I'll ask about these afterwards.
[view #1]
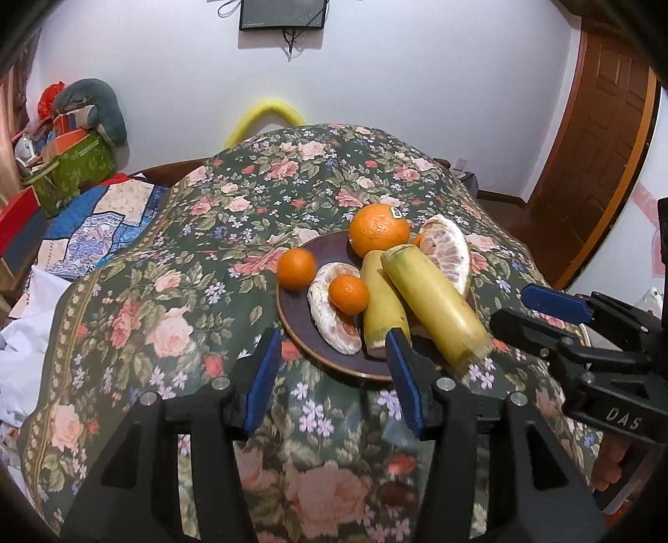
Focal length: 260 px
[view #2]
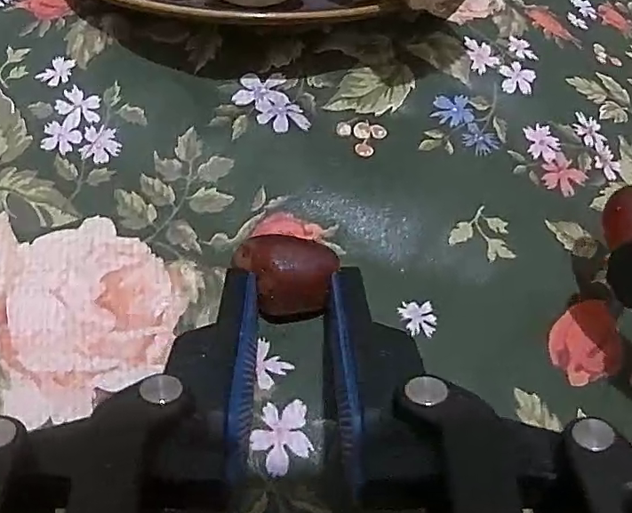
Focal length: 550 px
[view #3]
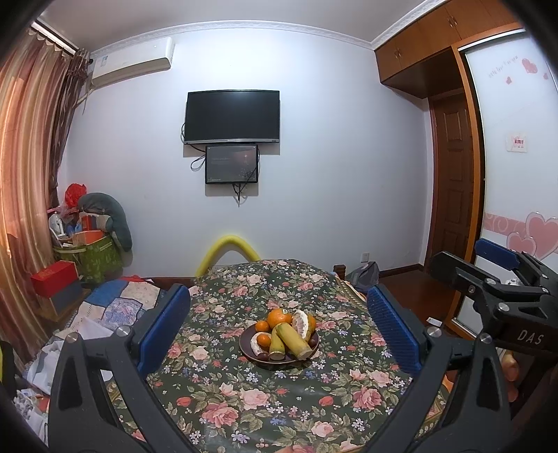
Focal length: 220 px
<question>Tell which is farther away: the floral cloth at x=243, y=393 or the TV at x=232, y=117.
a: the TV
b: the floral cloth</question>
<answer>a</answer>
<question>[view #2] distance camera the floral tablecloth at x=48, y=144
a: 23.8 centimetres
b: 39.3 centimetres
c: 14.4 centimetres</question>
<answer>c</answer>
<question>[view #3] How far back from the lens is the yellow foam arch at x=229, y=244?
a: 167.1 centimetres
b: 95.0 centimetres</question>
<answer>a</answer>
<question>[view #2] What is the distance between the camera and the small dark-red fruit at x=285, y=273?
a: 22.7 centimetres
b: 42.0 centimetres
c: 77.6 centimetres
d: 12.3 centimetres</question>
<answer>d</answer>
